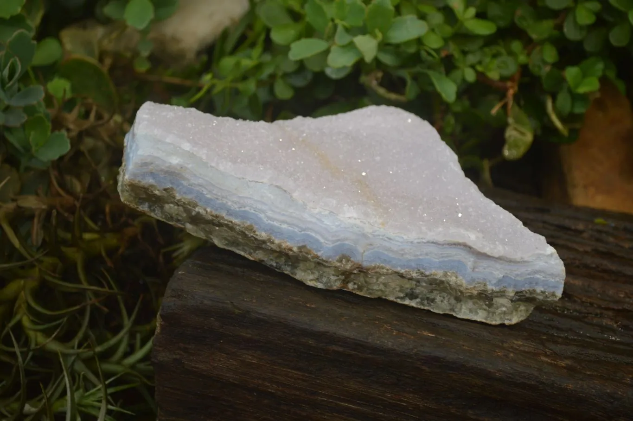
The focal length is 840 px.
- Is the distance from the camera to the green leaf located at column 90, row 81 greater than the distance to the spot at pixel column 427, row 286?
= Yes
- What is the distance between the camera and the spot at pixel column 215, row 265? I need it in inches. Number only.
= 11.1
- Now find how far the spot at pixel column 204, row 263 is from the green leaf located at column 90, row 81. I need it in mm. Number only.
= 121
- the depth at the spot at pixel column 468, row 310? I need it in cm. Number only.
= 27.5
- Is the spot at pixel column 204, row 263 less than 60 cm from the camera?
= Yes
